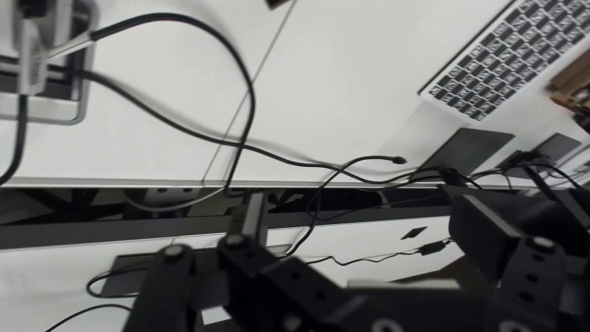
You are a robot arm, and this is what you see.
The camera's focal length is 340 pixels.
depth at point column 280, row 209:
796 millimetres
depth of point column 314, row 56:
440 millimetres
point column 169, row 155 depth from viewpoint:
488 millimetres
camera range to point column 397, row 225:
1145 millimetres
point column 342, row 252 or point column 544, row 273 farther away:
Point column 342, row 252
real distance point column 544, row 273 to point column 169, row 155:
469 millimetres
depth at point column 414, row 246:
1467 millimetres
